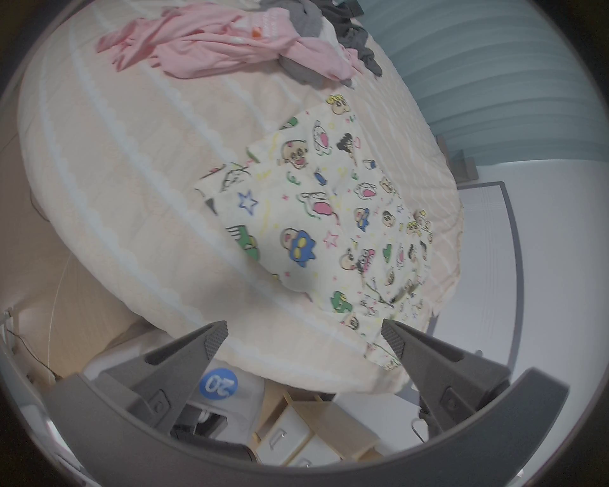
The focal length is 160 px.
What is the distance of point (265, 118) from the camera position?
18.7 cm

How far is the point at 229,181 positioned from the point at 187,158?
56 mm

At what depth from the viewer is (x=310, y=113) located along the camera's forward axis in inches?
8.81

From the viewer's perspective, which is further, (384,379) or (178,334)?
(384,379)

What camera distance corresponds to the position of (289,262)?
7.81 inches

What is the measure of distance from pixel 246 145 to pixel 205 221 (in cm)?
10.4

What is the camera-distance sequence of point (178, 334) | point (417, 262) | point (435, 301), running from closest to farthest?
point (178, 334)
point (417, 262)
point (435, 301)

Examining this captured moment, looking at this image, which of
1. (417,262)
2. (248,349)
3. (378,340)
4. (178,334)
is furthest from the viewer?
(417,262)

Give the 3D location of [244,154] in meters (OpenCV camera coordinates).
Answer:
(-0.071, -0.106, 0.175)

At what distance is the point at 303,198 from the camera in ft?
0.668

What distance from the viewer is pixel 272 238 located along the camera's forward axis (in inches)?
7.32

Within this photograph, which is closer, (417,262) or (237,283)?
(237,283)

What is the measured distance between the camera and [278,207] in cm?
18.8

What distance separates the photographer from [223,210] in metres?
0.151

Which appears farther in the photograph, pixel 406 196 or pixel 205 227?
pixel 406 196

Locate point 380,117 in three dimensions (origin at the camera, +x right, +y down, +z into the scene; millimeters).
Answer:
(214, -352, 361)

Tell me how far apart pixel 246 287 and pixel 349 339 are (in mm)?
220

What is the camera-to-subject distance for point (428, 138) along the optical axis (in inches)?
26.83

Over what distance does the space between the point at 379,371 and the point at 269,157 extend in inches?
21.49

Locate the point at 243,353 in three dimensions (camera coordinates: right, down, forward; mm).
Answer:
(-75, 137, 173)

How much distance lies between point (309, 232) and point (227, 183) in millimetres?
113

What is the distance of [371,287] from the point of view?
30.3 centimetres

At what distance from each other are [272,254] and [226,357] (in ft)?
0.480
